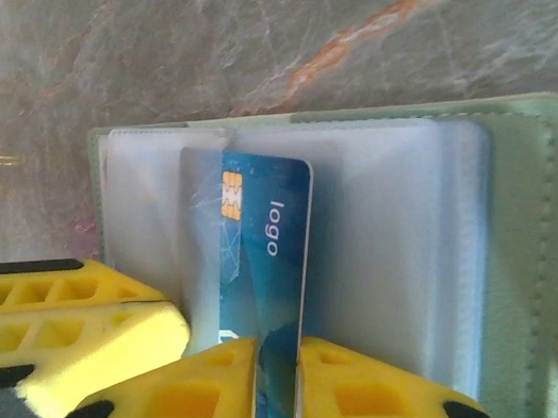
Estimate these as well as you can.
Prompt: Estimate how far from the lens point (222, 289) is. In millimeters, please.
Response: 103 millimeters or so.

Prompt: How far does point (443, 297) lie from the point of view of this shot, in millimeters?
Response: I'd say 72 millimeters.

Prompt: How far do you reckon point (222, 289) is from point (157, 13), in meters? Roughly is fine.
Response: The distance is about 0.10 meters.

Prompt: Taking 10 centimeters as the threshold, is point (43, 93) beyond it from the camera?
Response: Yes

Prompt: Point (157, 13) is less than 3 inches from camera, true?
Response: No

